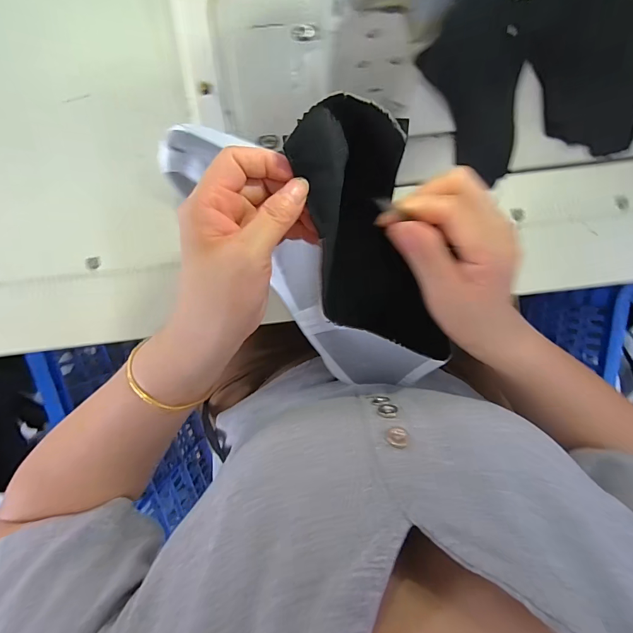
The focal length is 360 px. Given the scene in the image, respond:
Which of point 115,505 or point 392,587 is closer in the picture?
point 392,587

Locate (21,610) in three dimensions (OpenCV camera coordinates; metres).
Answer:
(-0.145, 0.145, 0.200)

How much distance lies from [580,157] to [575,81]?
64mm

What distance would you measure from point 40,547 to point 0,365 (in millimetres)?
402

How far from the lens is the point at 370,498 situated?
177 millimetres

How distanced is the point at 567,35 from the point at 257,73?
0.268 meters

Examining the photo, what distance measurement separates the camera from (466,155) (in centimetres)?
32.9

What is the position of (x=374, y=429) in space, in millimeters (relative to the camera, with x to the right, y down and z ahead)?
(34, 62, 207)

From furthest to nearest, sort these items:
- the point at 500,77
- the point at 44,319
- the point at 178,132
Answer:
1. the point at 44,319
2. the point at 500,77
3. the point at 178,132

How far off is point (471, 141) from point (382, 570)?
341mm

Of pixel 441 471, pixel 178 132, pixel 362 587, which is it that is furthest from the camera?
pixel 178 132

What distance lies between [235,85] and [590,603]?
1.327 feet

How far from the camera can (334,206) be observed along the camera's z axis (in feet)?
0.738

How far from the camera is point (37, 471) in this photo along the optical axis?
0.906ft

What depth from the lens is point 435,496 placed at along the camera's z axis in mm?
175

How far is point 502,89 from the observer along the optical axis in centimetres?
30.8

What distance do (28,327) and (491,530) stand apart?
46.9 centimetres

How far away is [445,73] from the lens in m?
0.319

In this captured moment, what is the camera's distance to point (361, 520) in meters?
0.171

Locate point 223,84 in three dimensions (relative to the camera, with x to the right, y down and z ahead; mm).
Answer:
(-81, -207, 316)

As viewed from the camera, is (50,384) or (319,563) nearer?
(319,563)

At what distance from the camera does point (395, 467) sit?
0.187 metres

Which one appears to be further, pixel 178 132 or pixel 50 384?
pixel 50 384
